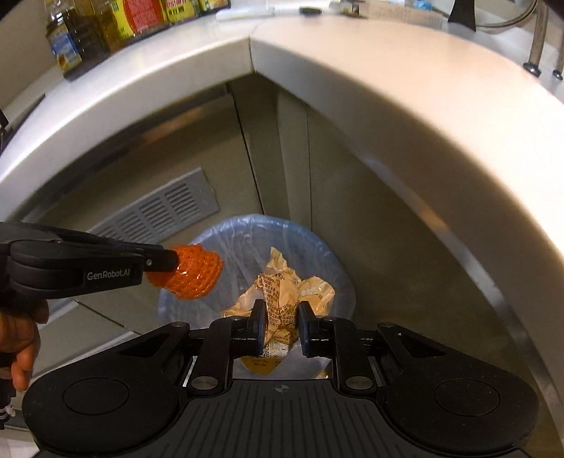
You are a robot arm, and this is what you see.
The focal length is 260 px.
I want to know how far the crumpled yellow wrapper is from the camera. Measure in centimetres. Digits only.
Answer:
14.2
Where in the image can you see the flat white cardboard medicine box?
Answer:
No flat white cardboard medicine box in view.
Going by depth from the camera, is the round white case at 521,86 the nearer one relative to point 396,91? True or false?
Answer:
No round white case visible.
